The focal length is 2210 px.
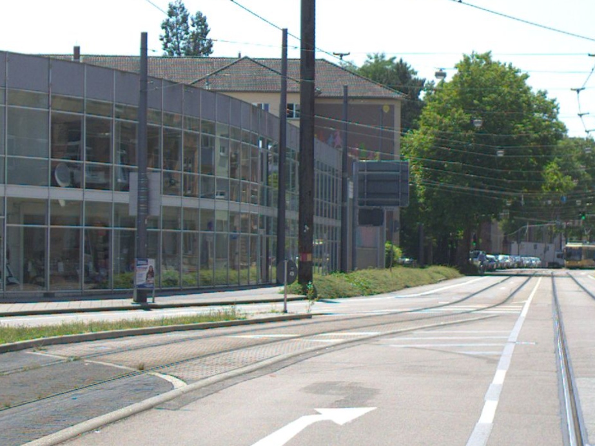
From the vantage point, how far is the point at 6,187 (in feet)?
208

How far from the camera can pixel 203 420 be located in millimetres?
19505

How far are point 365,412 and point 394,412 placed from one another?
28 cm

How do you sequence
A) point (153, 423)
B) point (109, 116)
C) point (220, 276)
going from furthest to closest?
point (220, 276)
point (109, 116)
point (153, 423)

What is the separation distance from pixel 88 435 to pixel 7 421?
2159 mm

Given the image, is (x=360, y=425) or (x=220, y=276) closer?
(x=360, y=425)

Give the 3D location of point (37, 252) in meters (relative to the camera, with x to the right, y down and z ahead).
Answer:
(-7.88, 0.90, 66.78)

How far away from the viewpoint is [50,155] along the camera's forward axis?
218 ft

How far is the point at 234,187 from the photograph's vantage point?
7962cm

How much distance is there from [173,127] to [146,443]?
5600cm

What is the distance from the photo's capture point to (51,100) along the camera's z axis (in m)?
66.5

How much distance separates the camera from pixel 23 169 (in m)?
64.2

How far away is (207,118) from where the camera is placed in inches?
3007

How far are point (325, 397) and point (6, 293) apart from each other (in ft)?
135

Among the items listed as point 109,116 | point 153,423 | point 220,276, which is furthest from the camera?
point 220,276

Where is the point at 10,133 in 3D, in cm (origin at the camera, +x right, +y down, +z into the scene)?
(-867, -267, 6661)

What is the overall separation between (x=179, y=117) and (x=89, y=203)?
7.48 meters

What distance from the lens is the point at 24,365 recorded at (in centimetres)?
2822

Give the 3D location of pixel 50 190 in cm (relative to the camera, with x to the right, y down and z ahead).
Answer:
(-731, -96, 6536)

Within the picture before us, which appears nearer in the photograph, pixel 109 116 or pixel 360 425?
pixel 360 425

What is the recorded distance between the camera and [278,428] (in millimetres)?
18961

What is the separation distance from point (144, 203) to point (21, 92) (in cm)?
790

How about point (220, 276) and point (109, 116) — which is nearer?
point (109, 116)
